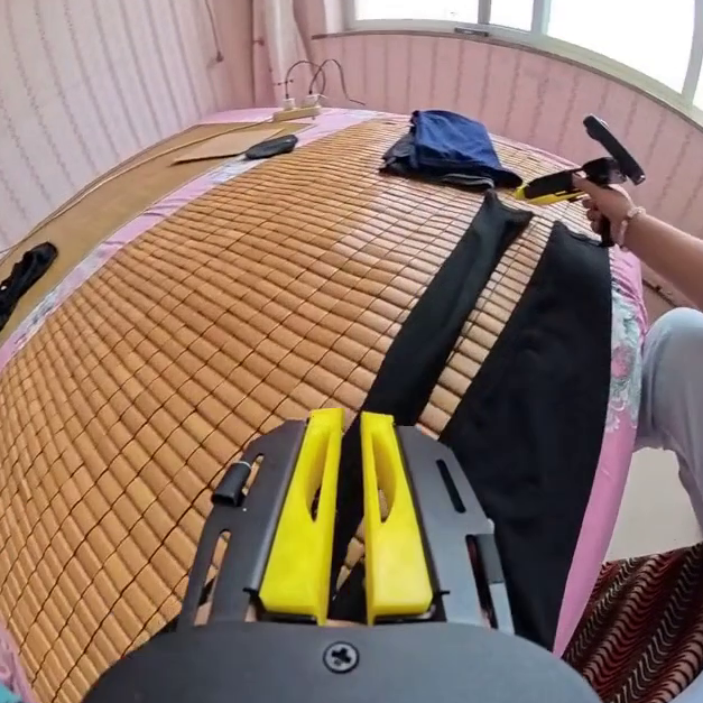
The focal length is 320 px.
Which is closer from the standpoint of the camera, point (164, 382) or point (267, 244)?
point (164, 382)

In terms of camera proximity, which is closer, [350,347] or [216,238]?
[350,347]

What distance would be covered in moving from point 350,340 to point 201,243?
1.355ft

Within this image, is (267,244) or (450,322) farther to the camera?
(267,244)

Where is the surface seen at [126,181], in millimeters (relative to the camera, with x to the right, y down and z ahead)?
(-935, -766, 1052)

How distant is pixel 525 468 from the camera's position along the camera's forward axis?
10.86 inches

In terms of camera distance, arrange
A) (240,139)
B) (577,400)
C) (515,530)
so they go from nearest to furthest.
(515,530) < (577,400) < (240,139)

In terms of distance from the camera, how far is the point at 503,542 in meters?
0.230

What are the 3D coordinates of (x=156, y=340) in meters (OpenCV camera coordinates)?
(-0.302, -0.028, 0.440)

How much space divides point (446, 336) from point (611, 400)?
9.73 inches

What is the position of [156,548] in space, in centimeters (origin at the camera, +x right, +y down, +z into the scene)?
(-21.0, 19.8, 25.1)

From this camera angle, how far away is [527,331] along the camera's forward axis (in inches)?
15.50

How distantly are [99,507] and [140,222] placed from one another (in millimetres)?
754

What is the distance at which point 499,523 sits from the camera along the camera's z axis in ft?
0.794

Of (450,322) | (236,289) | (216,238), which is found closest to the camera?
(450,322)

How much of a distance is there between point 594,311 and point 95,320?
87.5cm

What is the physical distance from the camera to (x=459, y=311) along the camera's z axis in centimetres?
41.9

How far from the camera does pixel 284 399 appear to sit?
363mm

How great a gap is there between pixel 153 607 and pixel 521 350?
520 millimetres

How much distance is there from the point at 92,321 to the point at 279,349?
1.373 feet

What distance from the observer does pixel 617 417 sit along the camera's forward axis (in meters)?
0.322

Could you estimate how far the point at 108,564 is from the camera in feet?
0.765

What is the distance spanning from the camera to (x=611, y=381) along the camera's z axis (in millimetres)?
353
